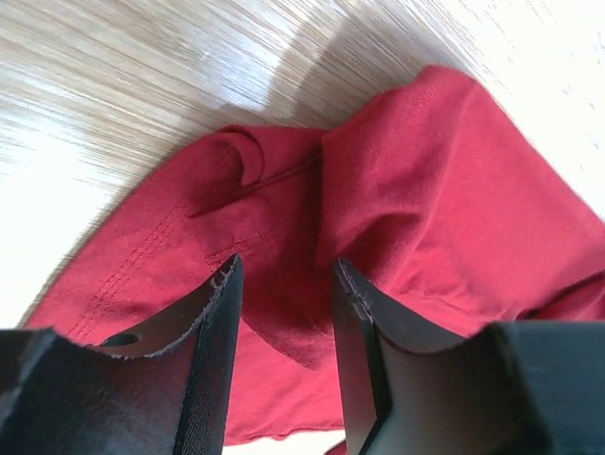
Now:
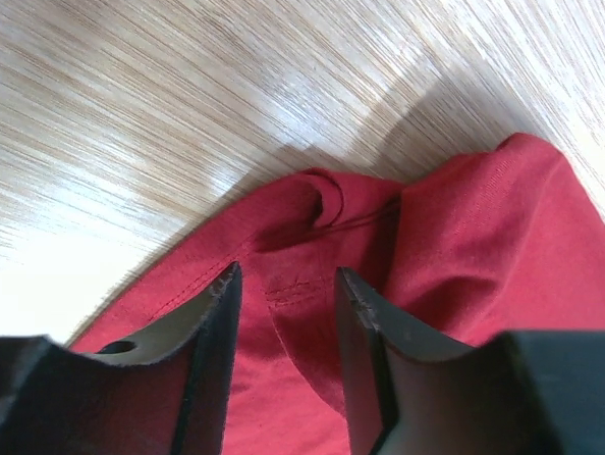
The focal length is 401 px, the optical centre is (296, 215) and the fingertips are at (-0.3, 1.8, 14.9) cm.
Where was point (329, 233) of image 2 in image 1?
[258, 189]
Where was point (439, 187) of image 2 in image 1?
[353, 130]
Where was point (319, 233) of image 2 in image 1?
[248, 190]
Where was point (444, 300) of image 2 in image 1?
[374, 239]
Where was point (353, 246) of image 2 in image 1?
[284, 199]
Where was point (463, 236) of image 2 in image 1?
[383, 174]
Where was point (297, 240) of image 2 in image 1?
[227, 200]
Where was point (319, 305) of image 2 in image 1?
[260, 262]
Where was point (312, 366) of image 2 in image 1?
[262, 321]
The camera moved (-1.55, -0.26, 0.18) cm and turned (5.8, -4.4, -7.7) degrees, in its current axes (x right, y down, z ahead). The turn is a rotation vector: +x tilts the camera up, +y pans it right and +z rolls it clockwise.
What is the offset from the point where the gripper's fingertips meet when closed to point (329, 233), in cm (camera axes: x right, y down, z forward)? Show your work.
Match in image 1: (258, 189)
Lens distortion: small
Without the rotation = (258, 189) rotated by (-5.8, 4.4, 7.7) degrees = (290, 227)
Parallax in x = 290 − 329 = -39 px
Pixels from centre = 290 − 296 = -6 px
Depth = (focal length × move right − pixels from centre × move ahead) ÷ parallax = (401 × (-1.55) − (-6) × 0.18) ÷ (-39) = (-621.55 − (-1.08)) ÷ (-39) = -620.47 ÷ (-39) = 15.9 cm
Right of the camera = (x − centre x) × depth ÷ focal length = (329 − 296) × 15.9 ÷ 401 = 1.3 cm
Down from the camera = (y − centre y) × depth ÷ focal length = (233 − 215) × 15.9 ÷ 401 = 0.7 cm
From the fingertips = (right, down, depth) − fingertips = (1.3, 0.7, 15.9) − (-0.3, 1.8, 14.9) = (1.6, -1.1, 1.0) cm
Is that point where the fingertips would close? maybe
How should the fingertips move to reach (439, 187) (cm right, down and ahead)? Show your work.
Match in image 1: (353, 130)
Lens distortion: small
Without the rotation = (353, 130) rotated by (-5.8, 4.4, 7.7) degrees = (392, 181)
Parallax in x = 392 − 439 = -47 px
Pixels from centre = 392 − 296 = 96 px
Depth = (focal length × move right − pixels from centre × move ahead) ÷ parallax = (401 × (-1.55) − 96 × 0.18) ÷ (-47) = (-621.55 − 17.28) ÷ (-47) = -638.83 ÷ (-47) = 13.6 cm
Right of the camera = (x − centre x) × depth ÷ focal length = (439 − 296) × 13.6 ÷ 401 = 4.8 cm
Down from the camera = (y − centre y) × depth ÷ focal length = (187 − 215) × 13.6 ÷ 401 = -0.9 cm
From the fingertips = (right, down, depth) − fingertips = (4.8, -0.9, 13.6) − (-0.3, 1.8, 14.9) = (5.1, -2.7, -1.3) cm
Is that point where the fingertips would close? no
